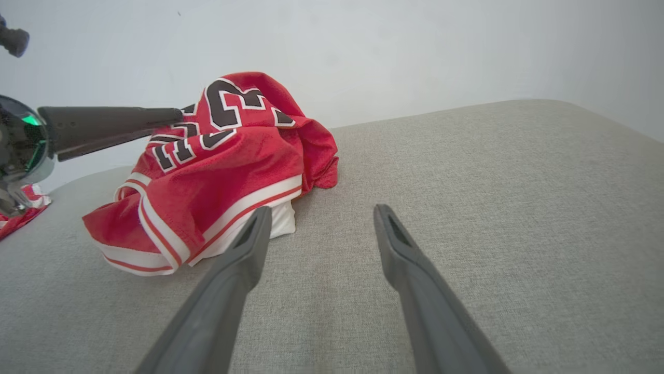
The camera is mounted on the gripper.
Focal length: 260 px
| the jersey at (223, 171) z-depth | 19.2 centimeters |
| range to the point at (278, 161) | 21.1 centimeters |
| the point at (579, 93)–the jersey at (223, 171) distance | 81.7 centimeters |
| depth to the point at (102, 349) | 19.0 centimeters |
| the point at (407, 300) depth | 7.7 centimeters |
